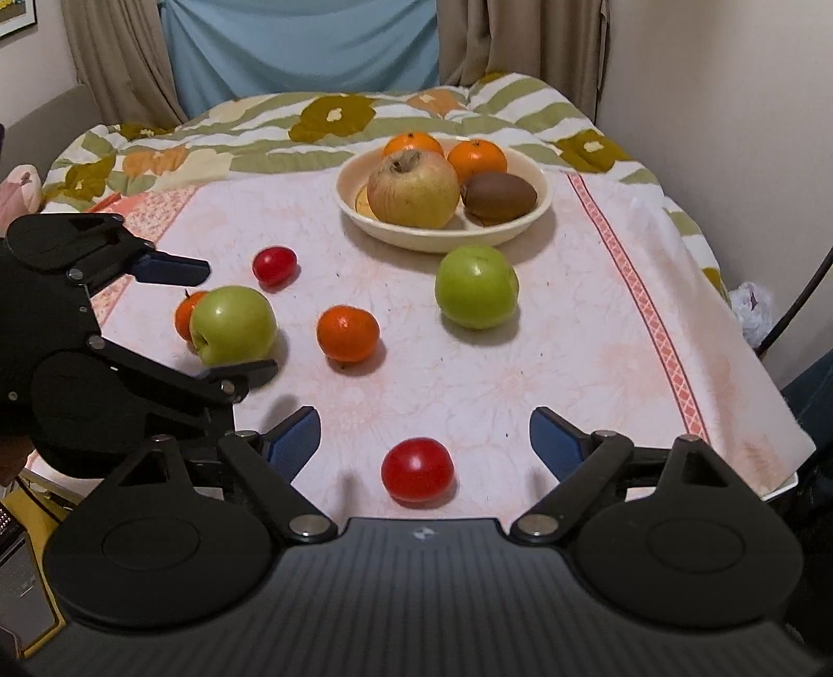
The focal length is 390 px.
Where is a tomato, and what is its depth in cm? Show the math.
Pixel: (417, 470)
Endpoints: (381, 480), (454, 467)
Span in the image = √((454 - 381)² + (480 - 467)²) = 74 px
Actual span ≈ 3.4 cm
Depth = focal length × actual span / span in the image = 390 × 3.4 / 74 = 17.9 cm
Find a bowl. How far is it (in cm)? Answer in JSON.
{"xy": [543, 204], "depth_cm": 29.5}
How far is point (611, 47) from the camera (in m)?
1.01
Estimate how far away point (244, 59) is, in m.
1.21
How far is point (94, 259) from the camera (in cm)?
13.2
